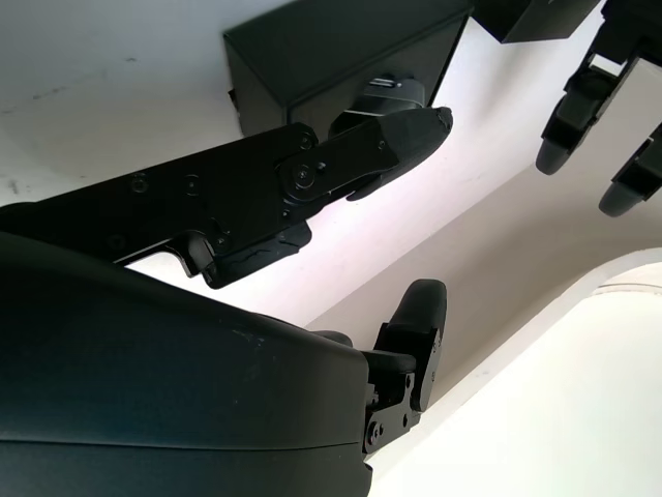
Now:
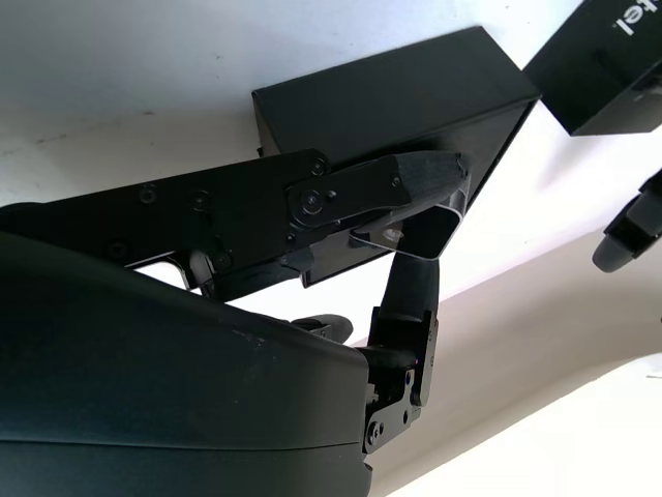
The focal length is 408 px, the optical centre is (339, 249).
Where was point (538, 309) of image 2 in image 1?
[500, 241]
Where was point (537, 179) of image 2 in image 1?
[479, 106]
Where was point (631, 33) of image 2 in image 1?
out of view
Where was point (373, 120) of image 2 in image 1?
[336, 43]
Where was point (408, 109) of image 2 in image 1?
[363, 29]
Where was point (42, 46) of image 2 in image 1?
out of view
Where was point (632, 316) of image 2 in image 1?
[583, 232]
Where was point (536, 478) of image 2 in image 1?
[523, 393]
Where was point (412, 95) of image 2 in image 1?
[364, 17]
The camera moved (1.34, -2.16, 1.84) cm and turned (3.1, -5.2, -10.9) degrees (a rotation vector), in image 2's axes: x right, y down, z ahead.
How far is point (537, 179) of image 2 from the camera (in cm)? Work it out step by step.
In image 1: (479, 106)
Lens distortion: small
Without the rotation = (479, 106) rotated by (-3.1, 5.2, 10.9) degrees = (542, 158)
Shift in y = 158 - 179 = -21 px
Pixels from centre = 158 - 249 = -91 px
Depth = (focal length * move down - pixels from centre * move ahead) / shift = (408 * (-2.16) - (-91) * 1.84) / (-21) = (-881.28 - (-167.44)) / (-21) = -713.84 / (-21) = 34.0 cm
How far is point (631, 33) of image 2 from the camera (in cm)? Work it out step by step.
In image 1: out of view, so can't triangulate
Estimated depth: about 14.4 cm
